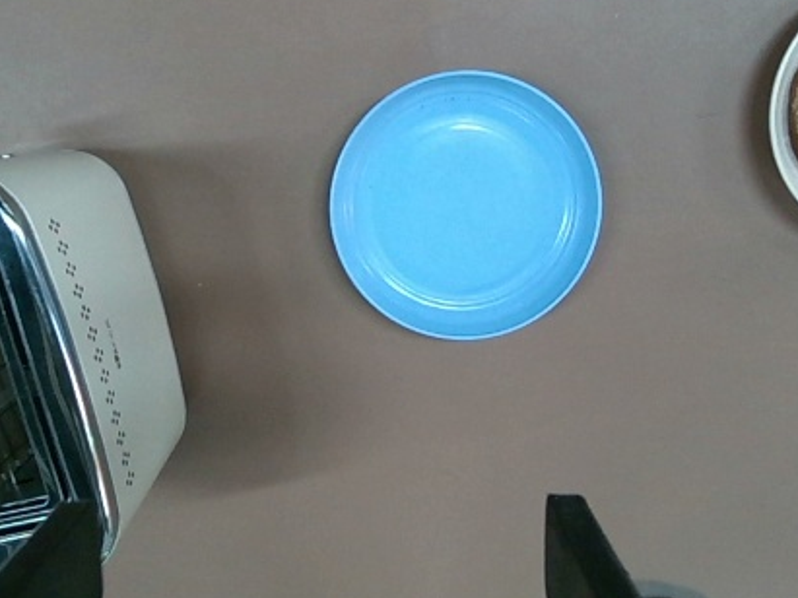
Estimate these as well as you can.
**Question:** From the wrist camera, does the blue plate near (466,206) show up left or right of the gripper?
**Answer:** right

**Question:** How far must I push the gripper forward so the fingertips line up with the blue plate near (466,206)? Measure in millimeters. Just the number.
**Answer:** 407

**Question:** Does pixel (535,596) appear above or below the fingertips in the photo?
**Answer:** below

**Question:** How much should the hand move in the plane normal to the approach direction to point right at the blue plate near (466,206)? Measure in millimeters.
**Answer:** right: 79 and up: 42

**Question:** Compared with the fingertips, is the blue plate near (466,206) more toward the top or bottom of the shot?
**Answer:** top

